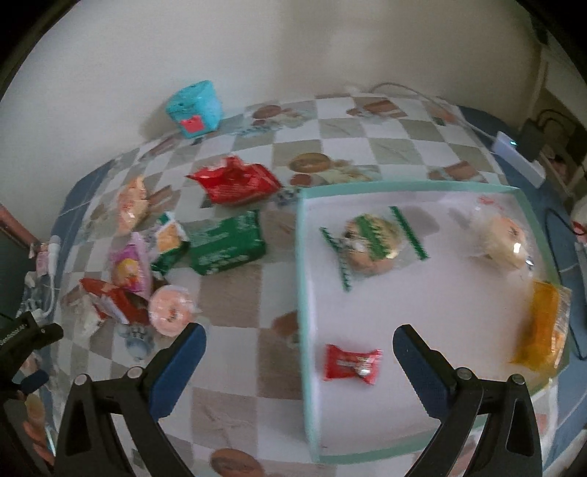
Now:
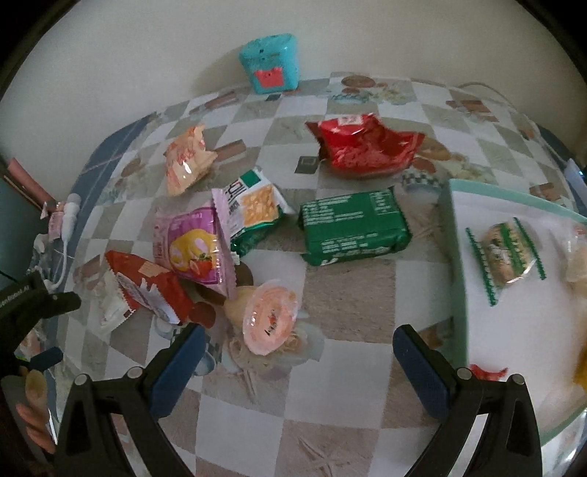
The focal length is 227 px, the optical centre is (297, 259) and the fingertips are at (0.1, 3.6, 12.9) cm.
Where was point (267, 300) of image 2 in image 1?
[166, 298]
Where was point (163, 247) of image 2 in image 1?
[114, 272]
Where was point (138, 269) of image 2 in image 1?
[101, 288]
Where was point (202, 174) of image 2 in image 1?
[142, 217]
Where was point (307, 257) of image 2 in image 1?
[195, 269]
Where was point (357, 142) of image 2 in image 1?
[225, 180]
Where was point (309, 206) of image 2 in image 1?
[195, 233]
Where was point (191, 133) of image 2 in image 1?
[133, 184]
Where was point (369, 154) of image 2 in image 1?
[233, 188]
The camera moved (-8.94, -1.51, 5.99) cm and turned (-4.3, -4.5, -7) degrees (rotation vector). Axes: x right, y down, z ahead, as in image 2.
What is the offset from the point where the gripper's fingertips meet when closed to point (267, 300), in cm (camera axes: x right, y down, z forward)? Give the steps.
In image 1: (166, 298)
Lens distortion: too large to triangulate
Depth ≈ 12.8 cm
Right of the camera = (x − centre x) × depth ÷ focal length = (267 − 297) × 12.8 ÷ 227 = -1.7 cm
Down from the camera = (y − centre y) × depth ÷ focal length = (300 − 259) × 12.8 ÷ 227 = 2.3 cm
Offset = (right, down, depth) − fingertips = (-1.7, 2.3, 12.8) − (0.1, 3.6, 12.9) = (-1.8, -1.3, -0.1) cm
Between the fingers? maybe
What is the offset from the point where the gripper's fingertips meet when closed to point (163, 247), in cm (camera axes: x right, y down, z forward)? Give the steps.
In image 1: (114, 272)
Lens distortion: too large to triangulate
Depth ≈ 14.3 cm
Right of the camera ≈ -9.7 cm
Down from the camera ≈ -0.9 cm
Offset = (right, down, depth) − fingertips = (-9.7, -0.9, 14.3) − (0.1, 3.6, 12.9) = (-9.8, -4.5, 1.4) cm
Between the fingers? no
